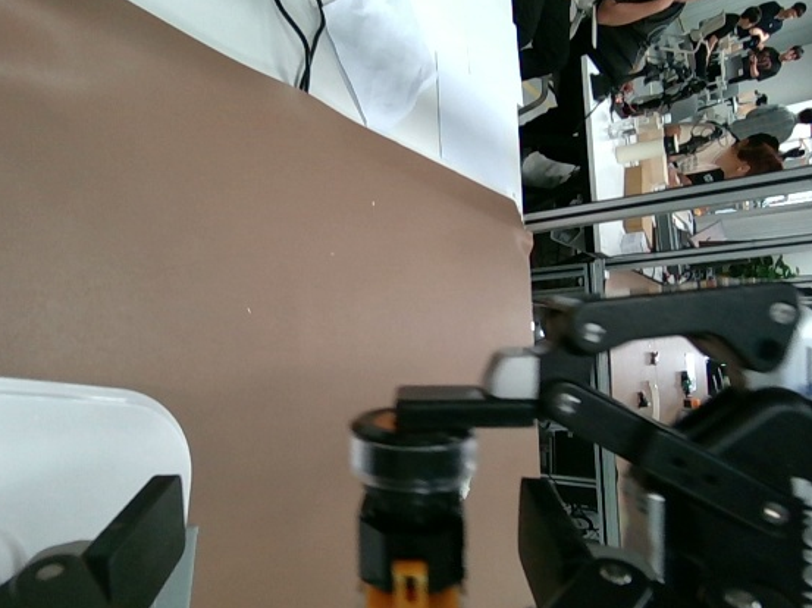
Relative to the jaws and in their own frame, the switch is 0.019m to the right, 0.028m down and 0.048m forward.
